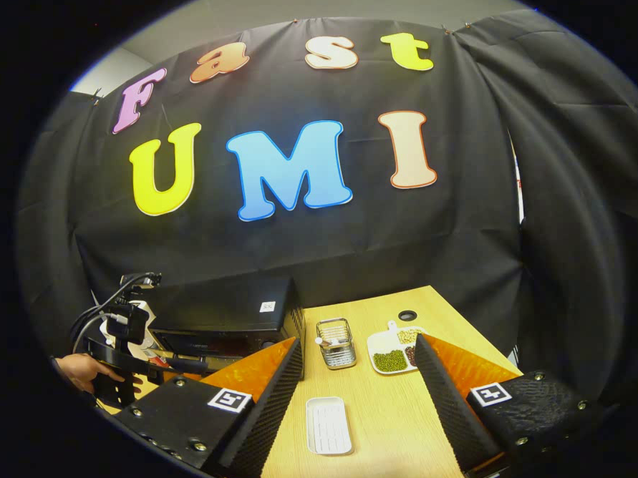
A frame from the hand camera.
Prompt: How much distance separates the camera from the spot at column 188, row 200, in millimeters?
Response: 640 millimeters.

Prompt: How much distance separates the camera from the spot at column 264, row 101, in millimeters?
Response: 588 millimeters.

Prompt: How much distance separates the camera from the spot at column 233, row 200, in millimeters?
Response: 654 millimeters.

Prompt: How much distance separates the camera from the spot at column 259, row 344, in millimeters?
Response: 377 millimeters.

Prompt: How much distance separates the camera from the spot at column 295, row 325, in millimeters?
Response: 496 millimeters.

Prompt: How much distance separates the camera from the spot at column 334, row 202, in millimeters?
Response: 670 millimeters.

